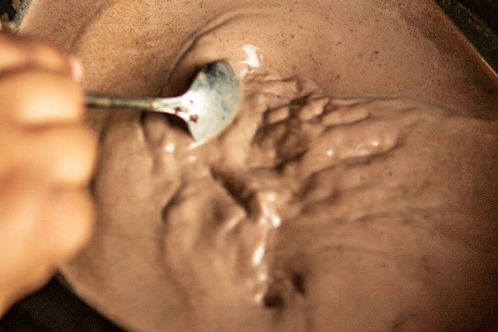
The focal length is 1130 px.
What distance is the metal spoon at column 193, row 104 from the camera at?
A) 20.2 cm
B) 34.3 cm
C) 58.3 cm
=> C)
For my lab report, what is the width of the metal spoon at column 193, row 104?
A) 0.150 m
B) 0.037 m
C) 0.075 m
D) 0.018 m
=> B)
